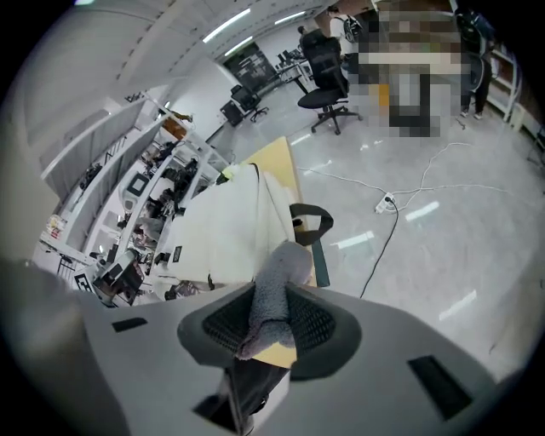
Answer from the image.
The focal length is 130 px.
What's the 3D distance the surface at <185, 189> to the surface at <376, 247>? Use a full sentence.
The 3D distance between the surface at <185, 189> and the surface at <376, 247> comes to 188.8 centimeters.
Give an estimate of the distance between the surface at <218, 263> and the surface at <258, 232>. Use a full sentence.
The Euclidean distance from the surface at <218, 263> to the surface at <258, 232> measures 10.4 centimeters.
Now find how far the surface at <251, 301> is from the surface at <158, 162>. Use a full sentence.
The segment joining the surface at <158, 162> and the surface at <251, 301> has a length of 169.4 centimeters.
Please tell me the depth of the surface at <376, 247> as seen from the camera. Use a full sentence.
Looking through the camera, the surface at <376, 247> is about 70.0 centimeters away.
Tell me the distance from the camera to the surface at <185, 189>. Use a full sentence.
From the viewpoint of this photo, the surface at <185, 189> is 132.4 centimeters away.
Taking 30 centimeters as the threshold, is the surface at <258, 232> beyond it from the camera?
No
